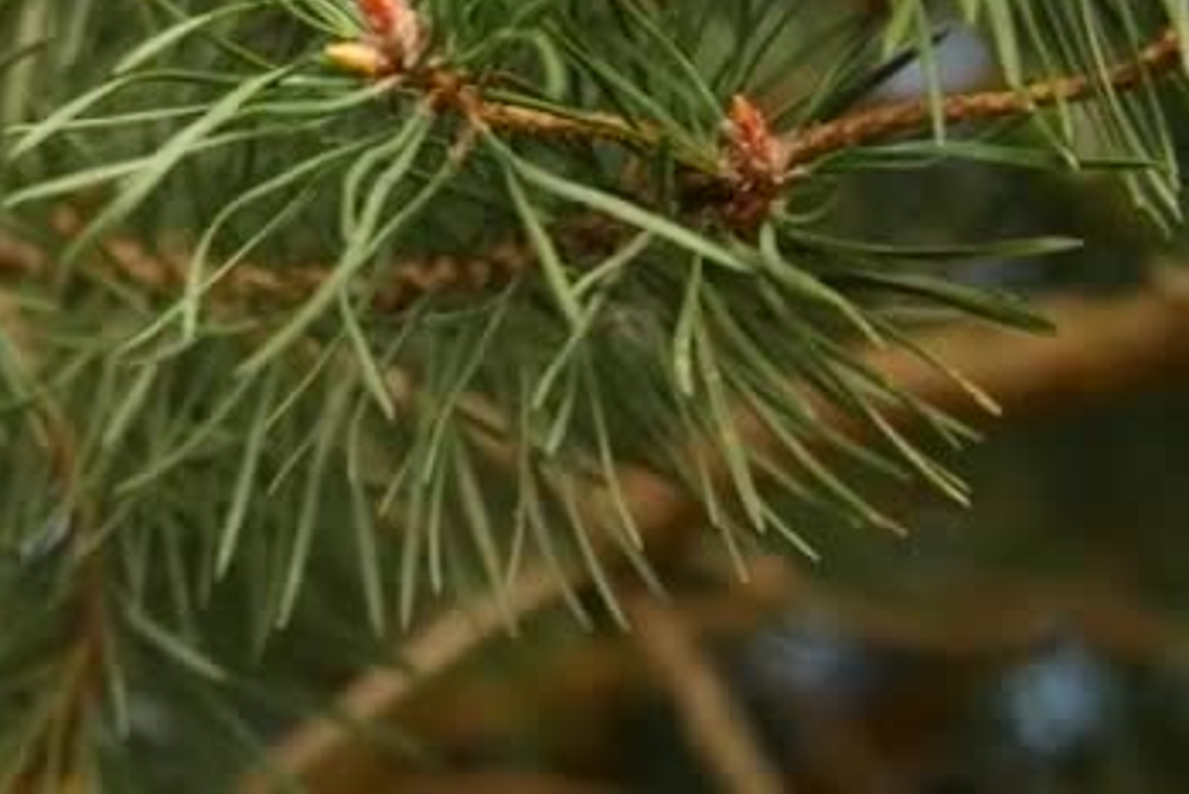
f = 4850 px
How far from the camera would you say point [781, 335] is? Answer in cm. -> 64.6
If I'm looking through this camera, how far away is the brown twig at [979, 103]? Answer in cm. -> 60.1
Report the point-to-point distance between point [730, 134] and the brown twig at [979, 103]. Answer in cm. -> 3.1
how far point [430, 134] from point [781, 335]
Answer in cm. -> 6.7
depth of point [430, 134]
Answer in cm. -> 60.8
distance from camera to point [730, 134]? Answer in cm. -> 60.7
